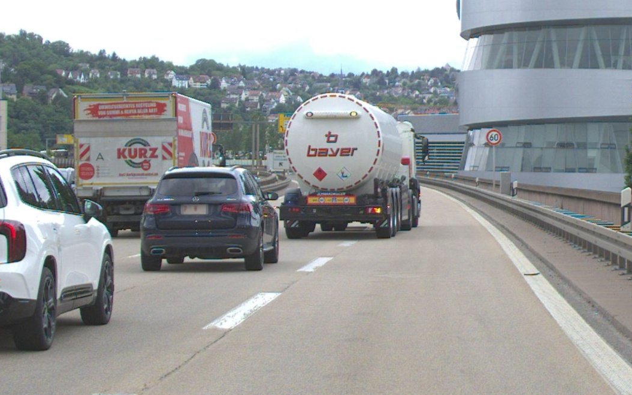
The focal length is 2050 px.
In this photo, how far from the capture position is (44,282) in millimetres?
16543

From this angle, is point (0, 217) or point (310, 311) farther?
point (310, 311)

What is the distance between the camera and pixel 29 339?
16169mm

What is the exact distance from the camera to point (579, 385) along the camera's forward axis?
14.9m

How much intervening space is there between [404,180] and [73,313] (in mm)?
31826

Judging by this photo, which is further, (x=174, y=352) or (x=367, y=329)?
(x=367, y=329)

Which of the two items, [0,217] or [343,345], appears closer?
[0,217]

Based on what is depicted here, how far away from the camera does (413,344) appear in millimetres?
18199

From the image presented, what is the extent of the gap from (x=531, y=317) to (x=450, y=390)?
7.15m

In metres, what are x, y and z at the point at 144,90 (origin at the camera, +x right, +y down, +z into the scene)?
(-4.09, -2.55, 49.41)

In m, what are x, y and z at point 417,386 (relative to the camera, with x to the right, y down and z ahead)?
(0.73, 1.35, 14.75)

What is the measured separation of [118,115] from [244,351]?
107 feet

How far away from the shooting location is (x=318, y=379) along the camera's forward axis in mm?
15186

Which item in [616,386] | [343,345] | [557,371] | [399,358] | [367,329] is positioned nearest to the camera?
[616,386]

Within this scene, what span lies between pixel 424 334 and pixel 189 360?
11.3 ft

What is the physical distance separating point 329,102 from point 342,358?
98.9ft

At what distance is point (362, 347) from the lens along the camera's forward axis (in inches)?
709

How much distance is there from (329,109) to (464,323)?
2632cm

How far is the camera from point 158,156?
49.4 metres

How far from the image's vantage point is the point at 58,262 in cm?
1732

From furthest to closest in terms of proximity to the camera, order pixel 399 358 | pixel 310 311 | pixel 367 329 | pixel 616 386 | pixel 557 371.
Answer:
pixel 310 311 → pixel 367 329 → pixel 399 358 → pixel 557 371 → pixel 616 386

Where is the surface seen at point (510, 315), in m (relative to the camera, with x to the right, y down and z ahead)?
(2.08, 1.26, 21.92)

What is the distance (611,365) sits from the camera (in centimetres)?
1639
